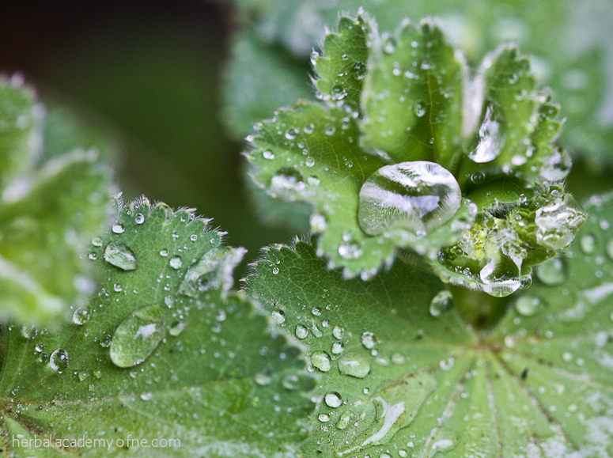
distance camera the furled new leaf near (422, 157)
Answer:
Approximately 2.3 inches.
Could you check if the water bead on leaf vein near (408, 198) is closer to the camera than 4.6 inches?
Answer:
Yep.
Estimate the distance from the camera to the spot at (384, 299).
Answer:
I'd estimate 2.4 inches.
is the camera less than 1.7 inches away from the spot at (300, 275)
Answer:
Nope.
